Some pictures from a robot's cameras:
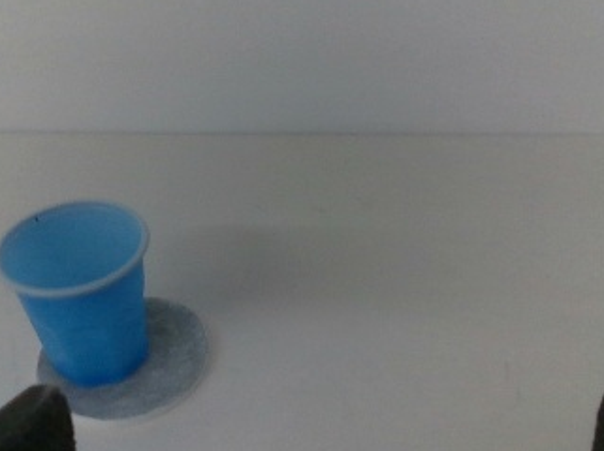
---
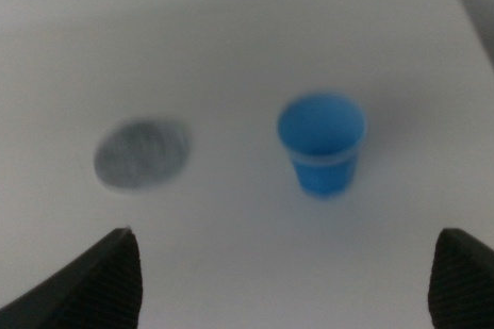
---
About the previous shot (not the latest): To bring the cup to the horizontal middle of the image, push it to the right.
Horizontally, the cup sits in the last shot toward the right.
